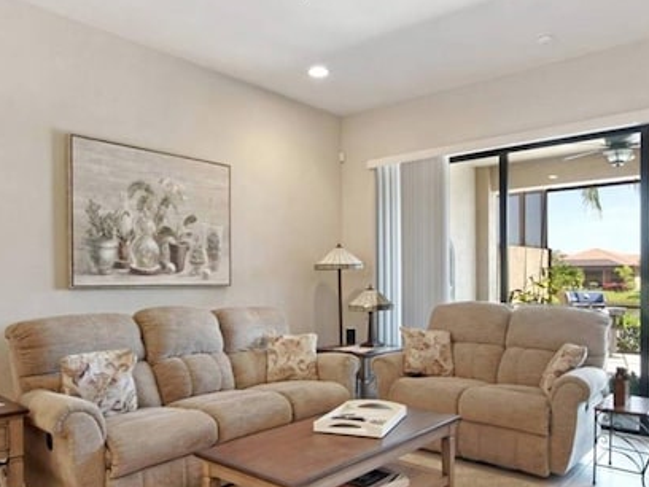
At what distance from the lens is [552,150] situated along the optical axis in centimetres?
449

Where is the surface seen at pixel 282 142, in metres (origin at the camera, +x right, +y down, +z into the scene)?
(-0.39, -0.97, 5.21)

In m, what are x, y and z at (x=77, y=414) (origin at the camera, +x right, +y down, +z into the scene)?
(-1.17, 0.82, 2.60)

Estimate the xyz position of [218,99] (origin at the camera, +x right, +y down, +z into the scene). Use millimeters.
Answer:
(-889, -1225, 4677)

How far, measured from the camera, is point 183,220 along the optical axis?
432cm

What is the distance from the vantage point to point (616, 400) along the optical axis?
120 inches

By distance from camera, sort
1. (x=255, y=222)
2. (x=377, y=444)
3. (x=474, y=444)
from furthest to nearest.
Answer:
(x=255, y=222)
(x=474, y=444)
(x=377, y=444)

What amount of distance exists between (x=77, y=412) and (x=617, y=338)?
3.93m

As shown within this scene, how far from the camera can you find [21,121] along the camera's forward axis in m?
3.58

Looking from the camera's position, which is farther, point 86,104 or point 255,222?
point 255,222

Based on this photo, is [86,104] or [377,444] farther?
[86,104]

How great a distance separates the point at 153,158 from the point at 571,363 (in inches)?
131

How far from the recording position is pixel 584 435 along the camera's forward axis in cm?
319

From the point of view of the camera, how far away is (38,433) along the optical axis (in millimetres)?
2884

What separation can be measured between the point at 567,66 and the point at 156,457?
406 centimetres

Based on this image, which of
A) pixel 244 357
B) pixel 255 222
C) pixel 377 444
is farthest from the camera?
pixel 255 222

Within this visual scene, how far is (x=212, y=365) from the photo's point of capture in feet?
12.5

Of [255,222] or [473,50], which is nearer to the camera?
[473,50]

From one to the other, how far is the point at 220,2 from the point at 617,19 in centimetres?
265

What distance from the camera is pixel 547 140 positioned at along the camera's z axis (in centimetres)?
435

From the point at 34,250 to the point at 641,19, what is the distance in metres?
4.33

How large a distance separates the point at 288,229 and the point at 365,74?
1620 mm

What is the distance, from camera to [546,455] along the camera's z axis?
3.02m
